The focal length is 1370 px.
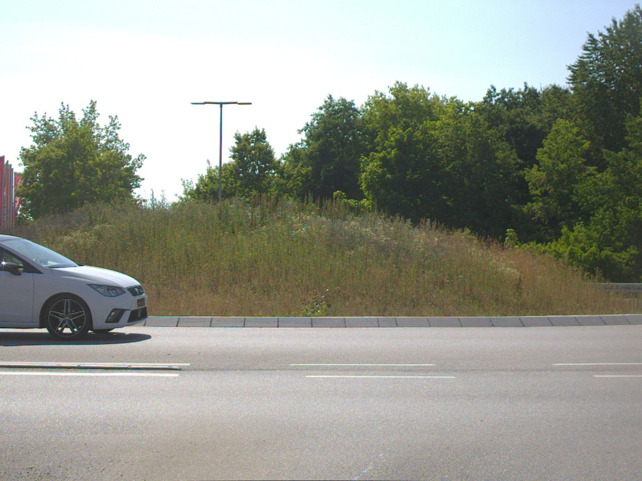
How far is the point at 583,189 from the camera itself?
2763 inches

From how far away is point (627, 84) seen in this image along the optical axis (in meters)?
76.7

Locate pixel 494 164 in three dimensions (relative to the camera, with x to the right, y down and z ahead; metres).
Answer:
(9.13, -4.00, 72.60)

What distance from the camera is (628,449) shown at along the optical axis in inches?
371

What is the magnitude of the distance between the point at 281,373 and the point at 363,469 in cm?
567

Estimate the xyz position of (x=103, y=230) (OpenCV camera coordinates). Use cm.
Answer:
(-522, -23, 3286)

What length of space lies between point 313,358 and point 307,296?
1065 centimetres

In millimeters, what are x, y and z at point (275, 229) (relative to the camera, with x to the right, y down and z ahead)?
(-1068, -256, 32059)

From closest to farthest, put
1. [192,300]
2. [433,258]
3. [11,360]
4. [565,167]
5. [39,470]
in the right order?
[39,470] < [11,360] < [192,300] < [433,258] < [565,167]

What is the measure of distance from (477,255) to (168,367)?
56.5 feet

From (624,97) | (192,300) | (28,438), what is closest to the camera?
(28,438)

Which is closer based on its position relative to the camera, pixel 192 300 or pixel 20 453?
pixel 20 453

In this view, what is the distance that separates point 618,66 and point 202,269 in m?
51.2

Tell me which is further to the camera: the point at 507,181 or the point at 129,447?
the point at 507,181

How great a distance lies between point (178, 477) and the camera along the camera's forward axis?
8116 millimetres

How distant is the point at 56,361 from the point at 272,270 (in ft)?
42.6

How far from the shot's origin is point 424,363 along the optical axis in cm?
1539

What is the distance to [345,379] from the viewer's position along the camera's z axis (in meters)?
13.5

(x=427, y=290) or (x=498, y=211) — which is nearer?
(x=427, y=290)

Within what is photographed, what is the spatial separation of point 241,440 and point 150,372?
14.8ft

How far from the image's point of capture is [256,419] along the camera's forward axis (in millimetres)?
10489

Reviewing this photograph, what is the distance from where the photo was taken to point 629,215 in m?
59.3

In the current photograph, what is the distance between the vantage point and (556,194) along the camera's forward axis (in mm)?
72938
